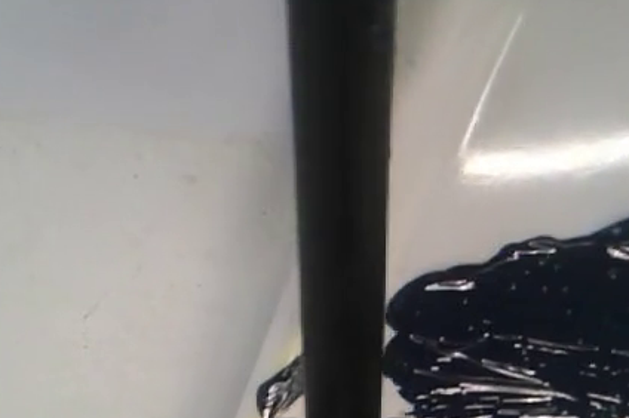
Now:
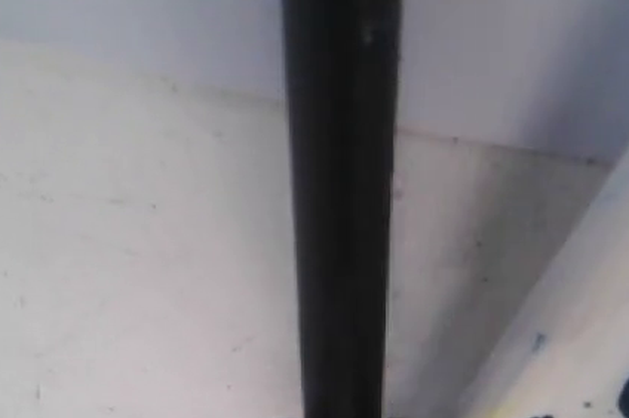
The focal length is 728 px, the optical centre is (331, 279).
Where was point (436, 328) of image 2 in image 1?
[246, 280]
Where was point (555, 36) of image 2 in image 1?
[287, 60]
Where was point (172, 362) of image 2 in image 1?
[35, 333]
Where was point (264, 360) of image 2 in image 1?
[114, 322]
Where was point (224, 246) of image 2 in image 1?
[63, 234]
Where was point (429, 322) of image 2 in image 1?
[239, 276]
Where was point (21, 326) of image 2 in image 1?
out of view
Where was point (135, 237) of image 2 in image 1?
out of view
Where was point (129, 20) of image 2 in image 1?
out of view
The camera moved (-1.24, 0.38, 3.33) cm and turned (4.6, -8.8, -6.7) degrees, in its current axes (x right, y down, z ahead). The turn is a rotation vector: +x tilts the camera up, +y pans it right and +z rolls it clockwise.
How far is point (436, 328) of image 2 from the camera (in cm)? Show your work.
In image 1: (246, 280)
Lens distortion: small
Without the rotation = (246, 280) rotated by (-4.6, 8.8, 6.7) degrees = (355, 335)
Parallax in x = 355 - 436 = -81 px
Pixels from centre = 355 - 331 = 24 px
Depth = (focal length * move right - pixels from centre * move ahead) / parallax = (728 * (-1.24) - 24 * 3.33) / (-81) = (-902.72 - 79.92) / (-81) = -982.64 / (-81) = 12.1 cm
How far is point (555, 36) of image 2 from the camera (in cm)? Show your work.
In image 1: (287, 60)
Lens distortion: small
Without the rotation = (287, 60) rotated by (-4.6, 8.8, 6.7) degrees = (421, 124)
Parallax in x = 421 - 555 = -134 px
Pixels from centre = 421 - 331 = 90 px
Depth = (focal length * move right - pixels from centre * move ahead) / parallax = (728 * (-1.24) - 90 * 3.33) / (-134) = (-902.72 - 299.7) / (-134) = -1202.42 / (-134) = 9.0 cm
